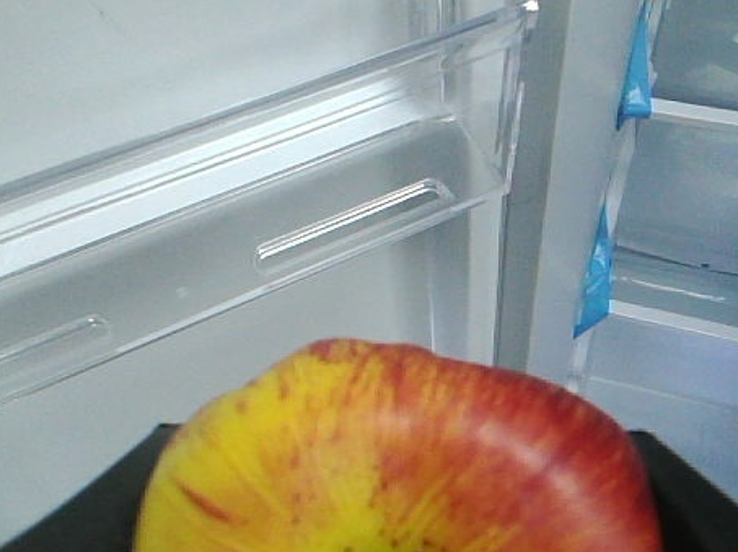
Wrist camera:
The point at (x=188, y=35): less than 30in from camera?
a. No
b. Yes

b. Yes

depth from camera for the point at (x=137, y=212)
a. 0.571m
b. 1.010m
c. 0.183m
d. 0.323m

d. 0.323m

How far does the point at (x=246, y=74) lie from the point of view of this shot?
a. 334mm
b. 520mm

a. 334mm

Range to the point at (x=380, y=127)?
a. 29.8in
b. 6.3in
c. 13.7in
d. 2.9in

c. 13.7in

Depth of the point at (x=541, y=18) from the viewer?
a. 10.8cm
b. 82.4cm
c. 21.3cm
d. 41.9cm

d. 41.9cm

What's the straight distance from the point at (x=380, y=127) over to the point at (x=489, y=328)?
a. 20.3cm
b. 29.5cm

a. 20.3cm

